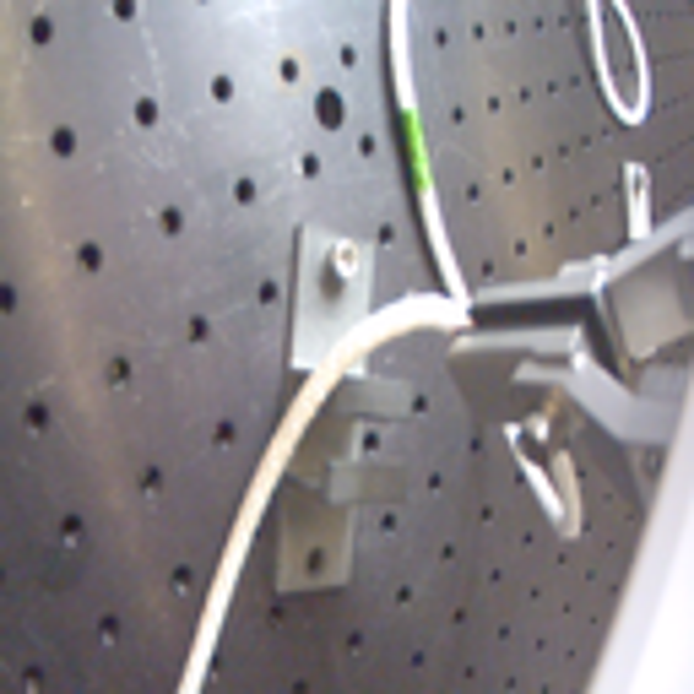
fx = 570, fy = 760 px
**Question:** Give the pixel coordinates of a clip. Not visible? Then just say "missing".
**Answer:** [338, 436]

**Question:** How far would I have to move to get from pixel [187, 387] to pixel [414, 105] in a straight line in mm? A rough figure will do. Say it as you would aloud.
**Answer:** One hundred twelve millimetres

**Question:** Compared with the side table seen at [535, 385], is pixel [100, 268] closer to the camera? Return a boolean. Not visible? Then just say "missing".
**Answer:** missing

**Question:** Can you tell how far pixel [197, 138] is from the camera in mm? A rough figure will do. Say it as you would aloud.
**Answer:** One hundred fifty-nine millimetres

